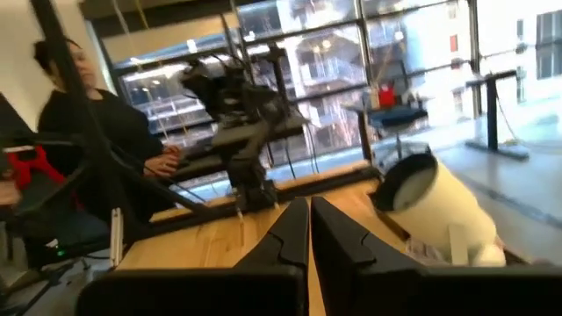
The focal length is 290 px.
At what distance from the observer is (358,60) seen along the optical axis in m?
3.722

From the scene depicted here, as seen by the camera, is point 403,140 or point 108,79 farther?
point 403,140

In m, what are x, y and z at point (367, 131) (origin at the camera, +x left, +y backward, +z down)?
(-0.801, -2.809, -0.264)

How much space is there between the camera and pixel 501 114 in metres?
3.577

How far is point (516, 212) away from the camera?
6.354ft

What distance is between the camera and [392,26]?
3669mm

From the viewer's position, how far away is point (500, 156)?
112.45 inches

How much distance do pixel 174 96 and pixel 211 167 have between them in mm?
2504

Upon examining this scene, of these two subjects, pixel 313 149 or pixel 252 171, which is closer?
pixel 252 171

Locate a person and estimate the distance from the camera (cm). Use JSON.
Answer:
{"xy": [125, 127], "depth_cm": 134.8}

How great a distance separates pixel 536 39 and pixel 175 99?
4.967m

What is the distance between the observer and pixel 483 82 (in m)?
2.580

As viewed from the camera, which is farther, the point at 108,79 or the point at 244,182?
the point at 108,79

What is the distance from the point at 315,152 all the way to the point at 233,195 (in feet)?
9.801

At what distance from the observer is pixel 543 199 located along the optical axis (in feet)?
6.585

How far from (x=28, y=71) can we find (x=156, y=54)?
1.173 m

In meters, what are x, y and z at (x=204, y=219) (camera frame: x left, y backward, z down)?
(0.237, -0.812, 0.178)

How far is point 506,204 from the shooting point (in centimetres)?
204.9
